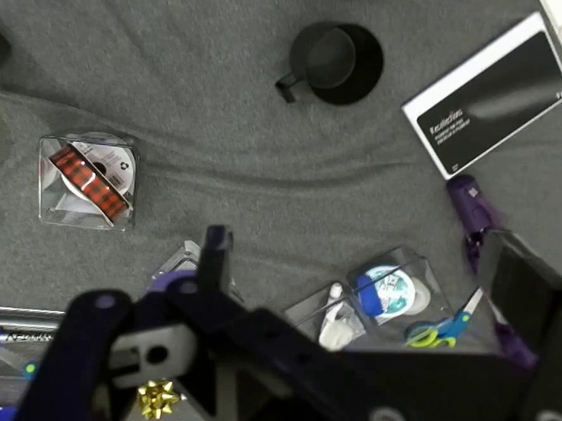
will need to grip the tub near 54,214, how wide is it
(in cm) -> It measures about 11.6 cm.
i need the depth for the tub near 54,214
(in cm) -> Roughly 58.4 cm from the viewpoint.
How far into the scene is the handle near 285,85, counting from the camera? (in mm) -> Around 538 mm.
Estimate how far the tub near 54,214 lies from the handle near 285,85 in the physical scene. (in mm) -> Close to 329 mm.
